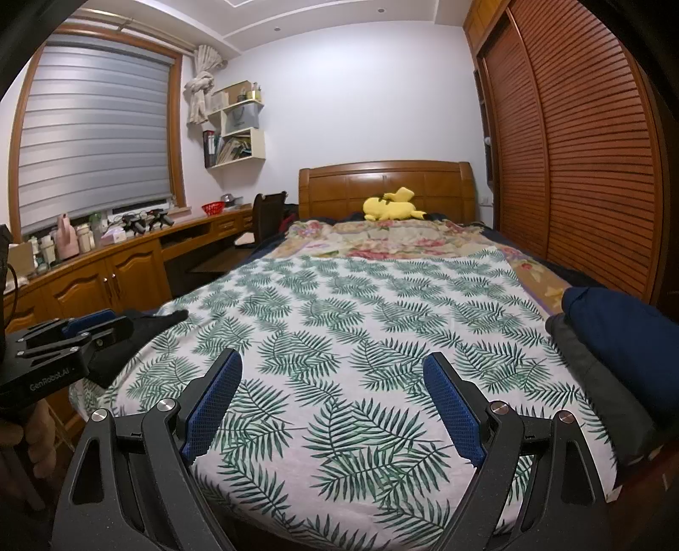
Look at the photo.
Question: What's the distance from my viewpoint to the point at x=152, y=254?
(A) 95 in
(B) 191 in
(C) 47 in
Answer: (C) 47 in

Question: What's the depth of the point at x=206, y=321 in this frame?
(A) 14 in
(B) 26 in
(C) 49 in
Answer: (B) 26 in

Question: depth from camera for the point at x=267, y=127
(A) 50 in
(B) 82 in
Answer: (B) 82 in

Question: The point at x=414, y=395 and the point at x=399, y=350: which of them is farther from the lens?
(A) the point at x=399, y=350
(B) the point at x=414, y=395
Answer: (A) the point at x=399, y=350

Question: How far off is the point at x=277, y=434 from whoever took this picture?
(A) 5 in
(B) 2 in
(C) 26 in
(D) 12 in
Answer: (D) 12 in

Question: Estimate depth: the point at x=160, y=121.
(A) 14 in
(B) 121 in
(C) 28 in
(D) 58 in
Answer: (D) 58 in

